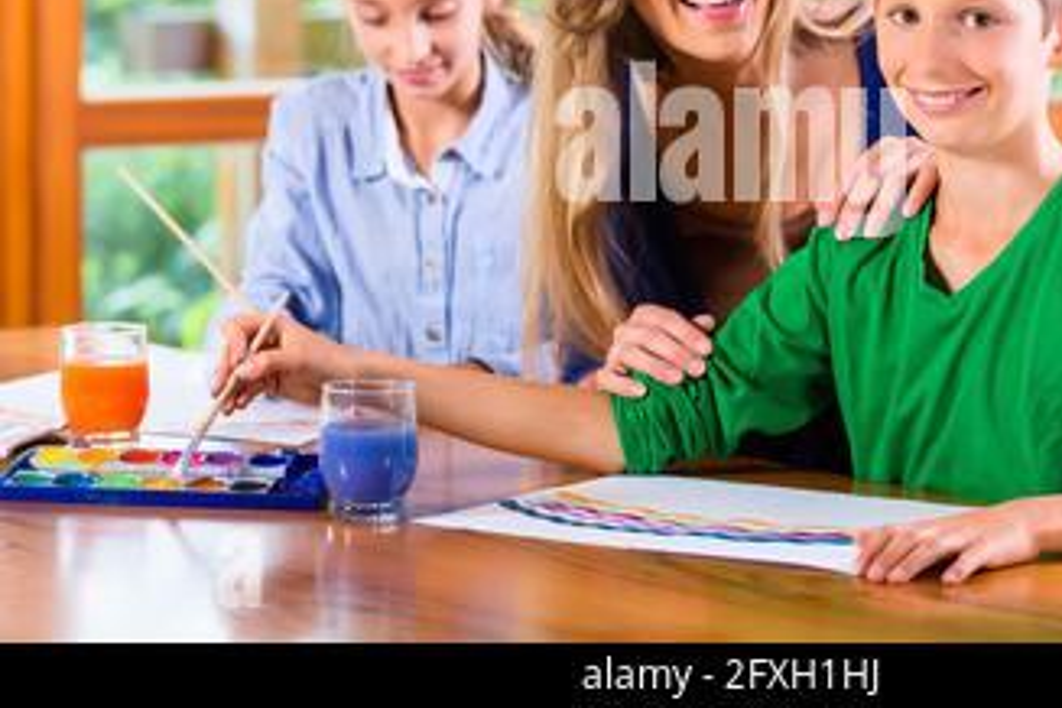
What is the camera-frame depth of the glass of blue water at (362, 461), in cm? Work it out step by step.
Edge pixels: (367, 379), (367, 524)
Real span across the view ~ 11.6 cm
Apparent span = 524 - 379 = 145 px
Focal length ~ 2310 px
Distance = focal length * real span / apparent span = 2310 * 11.6 / 145 = 184.8 cm
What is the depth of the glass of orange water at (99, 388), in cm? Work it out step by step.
Edge pixels: (104, 322), (104, 438)
Real span across the view ~ 10.8 cm
Apparent span = 438 - 322 = 116 px
Distance = focal length * real span / apparent span = 2310 * 10.8 / 116 = 215.1 cm
